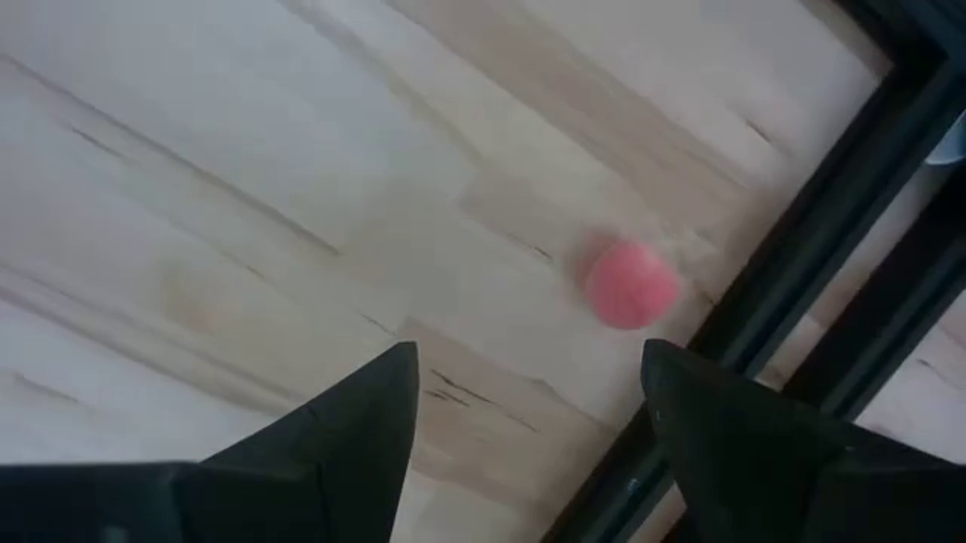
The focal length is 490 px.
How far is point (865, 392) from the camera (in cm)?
21.0
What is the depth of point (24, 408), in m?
0.17
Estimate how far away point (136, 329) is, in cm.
17.5
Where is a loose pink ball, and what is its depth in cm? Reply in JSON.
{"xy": [630, 284], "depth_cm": 19.4}
